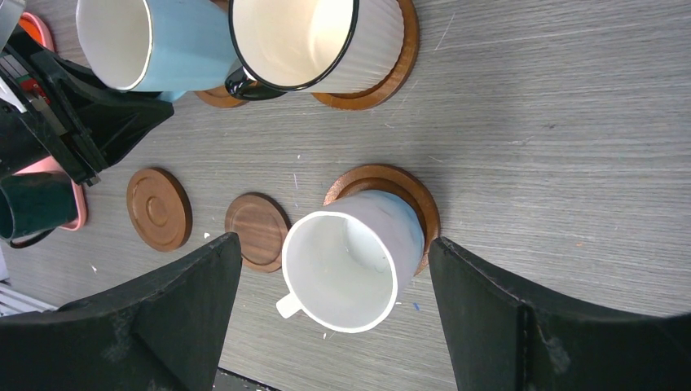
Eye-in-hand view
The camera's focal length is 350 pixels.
[INFO] tool tip to the brown coaster at (372, 177) along axis: 13 cm
[INFO] the brown coaster at (372, 177) lateral offset: 3 cm to the right
[INFO] claw tip to the white mug at (354, 244) distance: 18 cm
[INFO] lateral correction for the light blue cup at (156, 44): 12 cm to the left
[INFO] the light blue cup at (156, 44) distance along gripper axis: 15 cm
